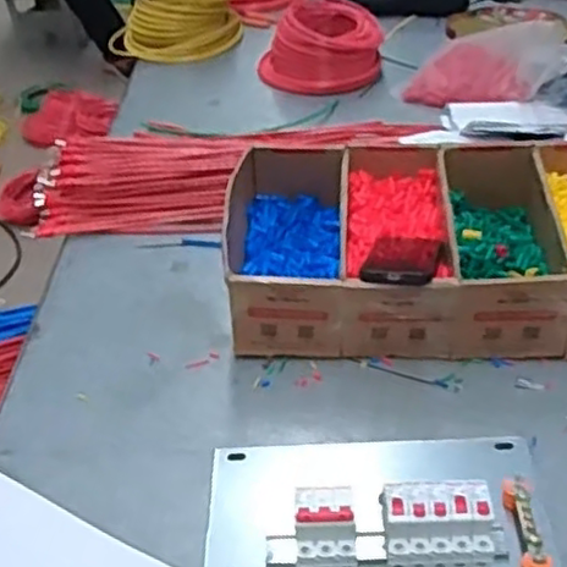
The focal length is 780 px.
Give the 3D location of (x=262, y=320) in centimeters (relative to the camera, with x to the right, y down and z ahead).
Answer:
(-2.5, 4.5, 92.2)

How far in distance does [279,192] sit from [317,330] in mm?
302

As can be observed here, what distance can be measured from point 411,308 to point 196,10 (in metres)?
1.153

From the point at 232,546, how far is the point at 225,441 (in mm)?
151

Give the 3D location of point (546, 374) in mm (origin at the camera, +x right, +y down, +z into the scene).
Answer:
(313, 109, 914)

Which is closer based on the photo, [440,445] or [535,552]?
[535,552]

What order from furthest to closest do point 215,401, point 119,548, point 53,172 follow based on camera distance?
point 53,172
point 215,401
point 119,548

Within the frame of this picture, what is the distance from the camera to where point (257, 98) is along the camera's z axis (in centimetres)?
160.5

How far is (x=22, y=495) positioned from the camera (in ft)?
2.623

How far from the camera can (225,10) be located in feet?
6.005

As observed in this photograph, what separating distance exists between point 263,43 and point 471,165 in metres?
0.865

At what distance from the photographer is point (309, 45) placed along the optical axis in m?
1.632

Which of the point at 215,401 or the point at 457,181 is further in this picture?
the point at 457,181

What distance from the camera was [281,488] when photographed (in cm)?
77.3

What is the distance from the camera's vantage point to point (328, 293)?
0.893 metres

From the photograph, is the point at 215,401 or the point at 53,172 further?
the point at 53,172

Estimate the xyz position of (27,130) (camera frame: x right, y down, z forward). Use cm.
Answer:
(-79.6, -46.7, 253.4)

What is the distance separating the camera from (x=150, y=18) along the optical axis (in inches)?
71.34

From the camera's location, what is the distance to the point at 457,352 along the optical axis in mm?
933

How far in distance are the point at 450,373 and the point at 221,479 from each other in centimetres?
31.2

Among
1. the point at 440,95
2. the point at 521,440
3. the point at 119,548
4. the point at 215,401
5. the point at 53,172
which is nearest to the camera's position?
the point at 119,548

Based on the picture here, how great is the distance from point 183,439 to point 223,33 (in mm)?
1216

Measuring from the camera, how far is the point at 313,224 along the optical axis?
3.722 ft
